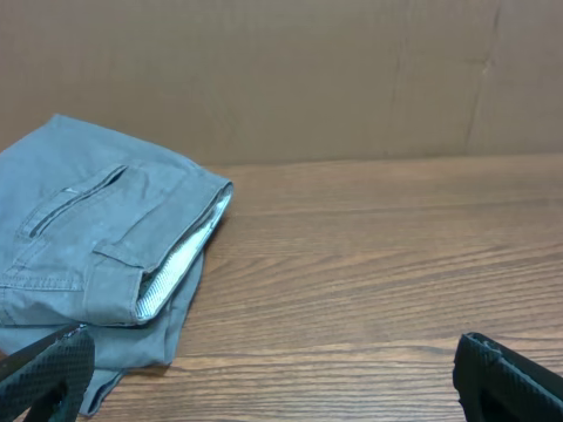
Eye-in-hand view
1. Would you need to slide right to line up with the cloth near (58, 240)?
No
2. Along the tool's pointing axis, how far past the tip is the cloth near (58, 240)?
0.192 m ahead.
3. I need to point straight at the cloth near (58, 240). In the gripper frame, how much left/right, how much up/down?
Move 0.176 m left and 0.083 m down.
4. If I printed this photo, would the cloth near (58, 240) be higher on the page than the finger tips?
Yes.
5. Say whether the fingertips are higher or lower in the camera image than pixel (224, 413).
In the camera image, the fingertips appear higher than pixel (224, 413).
